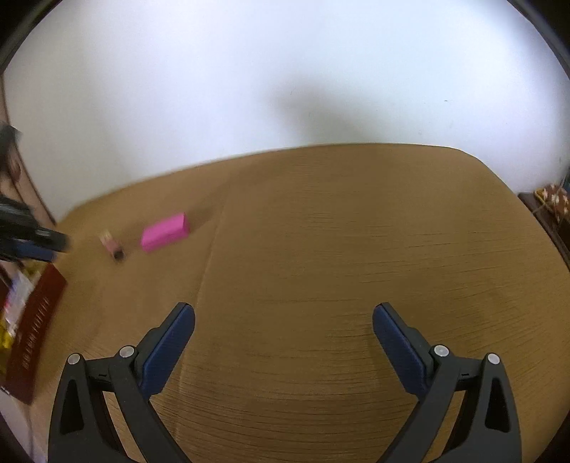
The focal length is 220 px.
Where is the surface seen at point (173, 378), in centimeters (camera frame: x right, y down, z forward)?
(-8.3, 10.5, 13.0)

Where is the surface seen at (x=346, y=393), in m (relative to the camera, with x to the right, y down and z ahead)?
(0.040, 0.095, 0.110)

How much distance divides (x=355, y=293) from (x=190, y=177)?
13.74 inches

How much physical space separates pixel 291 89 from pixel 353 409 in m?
0.424

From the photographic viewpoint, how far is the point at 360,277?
17.1 centimetres

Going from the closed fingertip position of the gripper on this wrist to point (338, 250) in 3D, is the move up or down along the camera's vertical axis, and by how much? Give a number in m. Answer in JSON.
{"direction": "up", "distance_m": 0.029}

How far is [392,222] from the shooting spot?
0.210m

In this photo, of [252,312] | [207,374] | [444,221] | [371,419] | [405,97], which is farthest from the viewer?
[405,97]

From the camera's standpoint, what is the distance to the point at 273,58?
0.274m

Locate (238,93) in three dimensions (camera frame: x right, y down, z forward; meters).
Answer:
(-0.078, -0.266, 0.323)

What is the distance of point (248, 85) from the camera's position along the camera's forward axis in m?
0.312

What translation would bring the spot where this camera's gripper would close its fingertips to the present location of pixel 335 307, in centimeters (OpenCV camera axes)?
(3.9, 1.2, 2.7)

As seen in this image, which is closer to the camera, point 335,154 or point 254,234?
point 254,234

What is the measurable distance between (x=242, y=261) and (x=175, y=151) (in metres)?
0.356

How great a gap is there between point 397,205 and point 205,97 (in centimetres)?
37.0

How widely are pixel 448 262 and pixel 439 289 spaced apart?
35 millimetres

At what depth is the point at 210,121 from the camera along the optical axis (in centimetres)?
36.5

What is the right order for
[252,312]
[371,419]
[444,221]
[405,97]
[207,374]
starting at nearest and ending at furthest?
[371,419] → [207,374] → [252,312] → [444,221] → [405,97]

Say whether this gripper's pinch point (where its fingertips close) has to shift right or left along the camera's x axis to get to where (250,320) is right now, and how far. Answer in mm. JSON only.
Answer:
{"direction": "left", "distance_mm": 25}

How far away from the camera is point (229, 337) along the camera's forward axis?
15.1 centimetres

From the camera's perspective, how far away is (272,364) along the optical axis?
0.436 ft

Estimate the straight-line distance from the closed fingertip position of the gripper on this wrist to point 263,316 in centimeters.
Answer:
4.1

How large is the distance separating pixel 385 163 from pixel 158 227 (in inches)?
13.32

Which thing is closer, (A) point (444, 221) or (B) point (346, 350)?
(B) point (346, 350)

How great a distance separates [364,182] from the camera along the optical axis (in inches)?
10.59

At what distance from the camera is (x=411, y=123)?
0.322m
